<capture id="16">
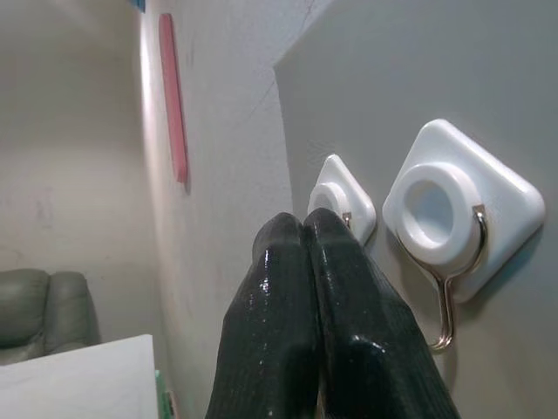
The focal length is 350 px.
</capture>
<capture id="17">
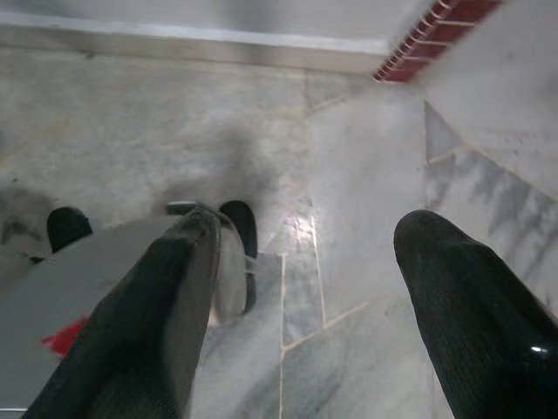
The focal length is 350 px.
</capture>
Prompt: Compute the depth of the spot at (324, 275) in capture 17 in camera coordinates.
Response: About 63.5 centimetres.

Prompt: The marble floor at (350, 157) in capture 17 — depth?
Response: Around 63.5 centimetres.

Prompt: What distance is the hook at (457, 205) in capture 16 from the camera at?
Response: About 9.2 centimetres from the camera.

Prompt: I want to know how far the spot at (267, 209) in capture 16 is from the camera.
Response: Approximately 24.4 centimetres.

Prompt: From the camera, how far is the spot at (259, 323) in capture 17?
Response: Approximately 63.1 centimetres.

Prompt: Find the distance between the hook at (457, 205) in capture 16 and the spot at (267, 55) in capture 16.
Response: I'd say 17.0 centimetres.

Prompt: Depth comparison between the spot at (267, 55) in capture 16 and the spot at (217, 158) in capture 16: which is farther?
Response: Looks like the spot at (217, 158) in capture 16.

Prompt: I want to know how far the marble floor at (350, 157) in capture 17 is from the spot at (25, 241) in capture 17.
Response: Estimated: 59.7 centimetres.

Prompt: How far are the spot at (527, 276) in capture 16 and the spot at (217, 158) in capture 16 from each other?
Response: Roughly 32.2 centimetres.

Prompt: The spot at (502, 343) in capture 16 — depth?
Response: I'd say 9.2 centimetres.

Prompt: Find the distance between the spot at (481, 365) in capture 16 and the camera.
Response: The depth is 9.7 centimetres.

